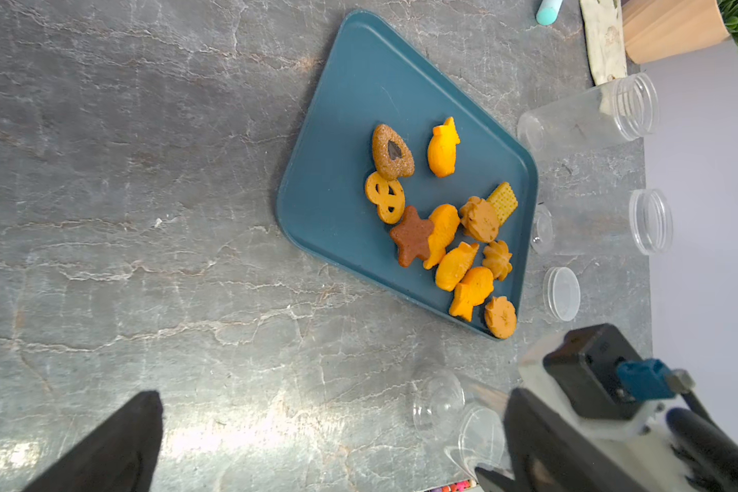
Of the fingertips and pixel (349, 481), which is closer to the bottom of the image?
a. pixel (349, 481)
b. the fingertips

a

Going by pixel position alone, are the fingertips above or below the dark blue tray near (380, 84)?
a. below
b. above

a

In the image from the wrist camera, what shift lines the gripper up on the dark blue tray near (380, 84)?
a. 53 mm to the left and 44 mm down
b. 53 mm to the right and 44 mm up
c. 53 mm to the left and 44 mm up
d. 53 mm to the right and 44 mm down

b

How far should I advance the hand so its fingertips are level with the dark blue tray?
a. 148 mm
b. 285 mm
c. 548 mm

b

